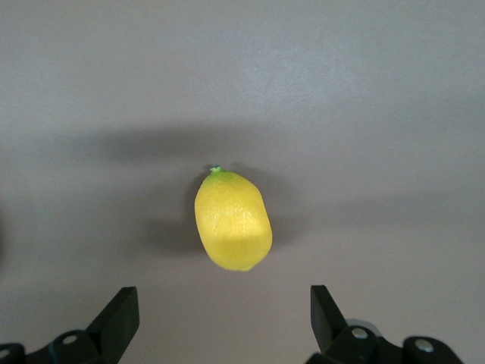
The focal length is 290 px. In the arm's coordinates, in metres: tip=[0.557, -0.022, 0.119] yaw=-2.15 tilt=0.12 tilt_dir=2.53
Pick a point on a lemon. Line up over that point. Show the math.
Lemon: at (233, 222)
Where the gripper would land: (229, 242)
Gap right in the picture ≈ 0.003 m
Gap up in the picture ≈ 0.015 m
Picture right, in the arm's axes = (cos(yaw), sin(yaw)) = (cos(-2.15), sin(-2.15)) = (-0.547, -0.837)
Picture up, in the arm's axes = (-sin(yaw), cos(yaw)) = (0.837, -0.547)
Move = gap right * picture right + gap up * picture up = 0.003 * (-0.547, -0.837) + 0.015 * (0.837, -0.547) = (0.011, -0.011) m
Target = tip + move = (0.557, -0.022) + (0.011, -0.011) = (0.568, -0.033) m
Distance to move = sqrt(0.011^2 + (-0.011)^2) = 0.016 m
Lined up before moving (within 0.02 m)? 0.016 < 0.02, so yes
